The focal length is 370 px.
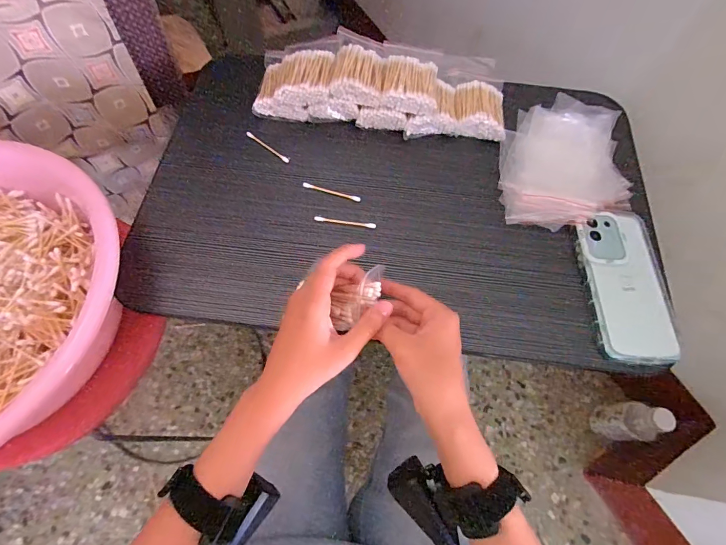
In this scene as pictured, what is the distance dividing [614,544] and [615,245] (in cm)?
65.8

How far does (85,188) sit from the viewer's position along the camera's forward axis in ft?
1.215

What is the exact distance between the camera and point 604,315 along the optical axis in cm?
36.9

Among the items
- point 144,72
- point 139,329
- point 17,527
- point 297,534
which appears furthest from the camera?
point 17,527

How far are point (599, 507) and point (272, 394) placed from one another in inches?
30.96

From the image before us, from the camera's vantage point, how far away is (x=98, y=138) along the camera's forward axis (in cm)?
56.3

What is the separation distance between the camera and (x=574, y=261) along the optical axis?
1.302ft

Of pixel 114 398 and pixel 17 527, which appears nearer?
pixel 114 398

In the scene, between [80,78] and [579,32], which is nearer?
[80,78]

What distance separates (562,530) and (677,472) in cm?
23.9

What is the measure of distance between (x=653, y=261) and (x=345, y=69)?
0.407 metres

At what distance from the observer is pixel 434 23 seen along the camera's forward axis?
3.286 ft

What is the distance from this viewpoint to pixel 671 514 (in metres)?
0.563

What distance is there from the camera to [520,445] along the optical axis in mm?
758

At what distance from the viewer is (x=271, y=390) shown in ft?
0.953

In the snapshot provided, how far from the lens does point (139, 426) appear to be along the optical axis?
781 millimetres

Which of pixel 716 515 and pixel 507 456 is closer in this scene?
pixel 716 515

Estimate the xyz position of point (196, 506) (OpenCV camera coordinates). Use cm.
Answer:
(-11.9, 16.7, 26.1)

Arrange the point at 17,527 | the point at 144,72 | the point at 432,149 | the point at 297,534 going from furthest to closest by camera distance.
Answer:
the point at 17,527 > the point at 144,72 > the point at 432,149 > the point at 297,534

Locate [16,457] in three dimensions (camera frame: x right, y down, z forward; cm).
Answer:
(-33.2, 17.7, 35.0)

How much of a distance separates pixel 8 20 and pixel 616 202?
0.715 m

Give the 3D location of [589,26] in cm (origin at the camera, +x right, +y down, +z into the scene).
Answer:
(37.5, -40.8, 60.7)

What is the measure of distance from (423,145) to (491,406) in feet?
1.948
